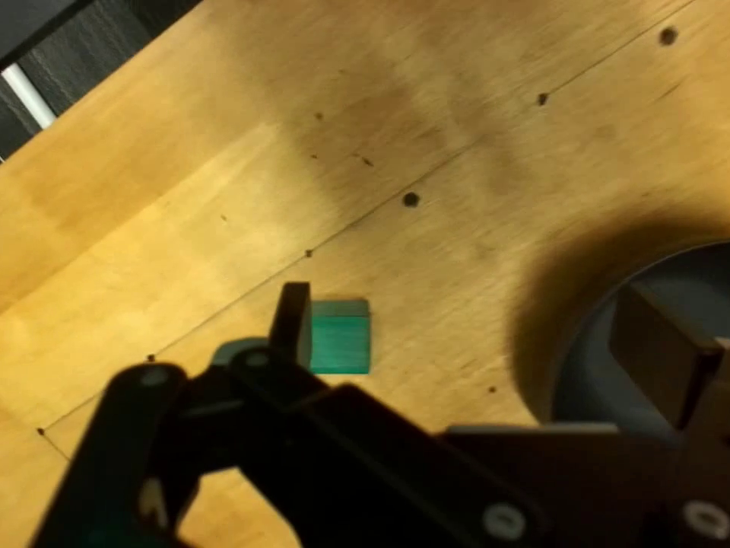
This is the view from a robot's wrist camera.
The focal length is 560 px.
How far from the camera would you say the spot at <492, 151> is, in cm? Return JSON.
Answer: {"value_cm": 33.1}
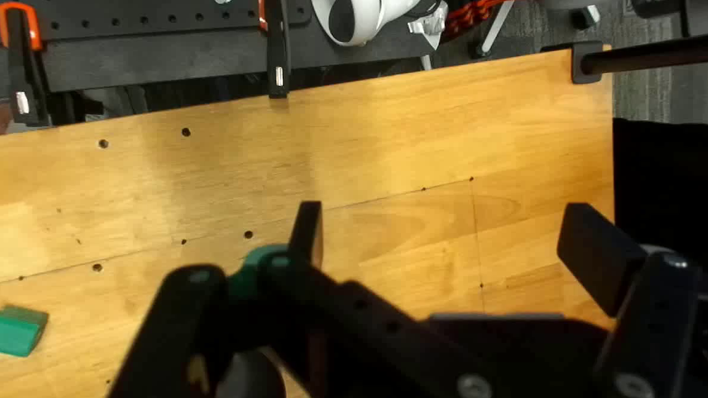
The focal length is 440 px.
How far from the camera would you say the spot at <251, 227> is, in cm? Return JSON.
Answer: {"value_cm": 51.8}
